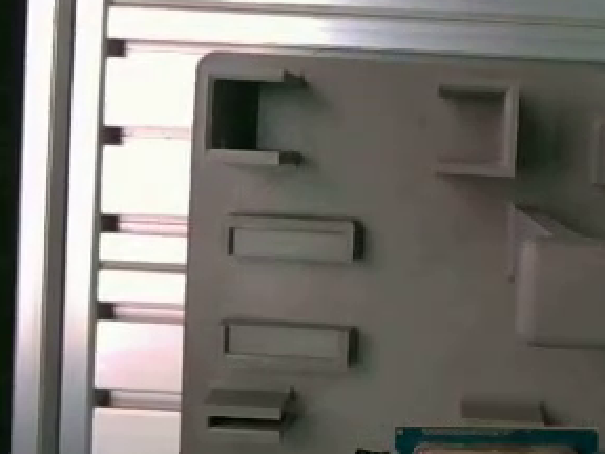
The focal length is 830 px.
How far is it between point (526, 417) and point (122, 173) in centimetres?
21.0

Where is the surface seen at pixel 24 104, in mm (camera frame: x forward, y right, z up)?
(397, -124, 56)

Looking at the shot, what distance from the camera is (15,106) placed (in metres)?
1.302

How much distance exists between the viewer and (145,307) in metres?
0.399

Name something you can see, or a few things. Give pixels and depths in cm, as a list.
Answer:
- grey moulded fixture tray (406, 274): 36.8 cm

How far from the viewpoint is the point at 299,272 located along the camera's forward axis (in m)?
0.375

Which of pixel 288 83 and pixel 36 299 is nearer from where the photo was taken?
pixel 288 83

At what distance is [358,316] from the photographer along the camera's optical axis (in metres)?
0.373

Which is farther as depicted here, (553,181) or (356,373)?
(356,373)

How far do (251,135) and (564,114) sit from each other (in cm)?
13.7

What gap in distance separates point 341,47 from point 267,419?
0.165 meters

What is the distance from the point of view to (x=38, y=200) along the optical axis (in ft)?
1.314

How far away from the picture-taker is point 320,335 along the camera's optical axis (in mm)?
369

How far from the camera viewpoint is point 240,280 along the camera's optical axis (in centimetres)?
38.0

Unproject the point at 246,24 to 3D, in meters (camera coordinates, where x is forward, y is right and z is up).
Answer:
(0.378, -0.024, 0.091)

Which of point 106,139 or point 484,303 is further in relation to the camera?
point 106,139

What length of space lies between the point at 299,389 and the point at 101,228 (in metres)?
0.116

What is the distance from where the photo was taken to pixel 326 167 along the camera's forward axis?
370 millimetres
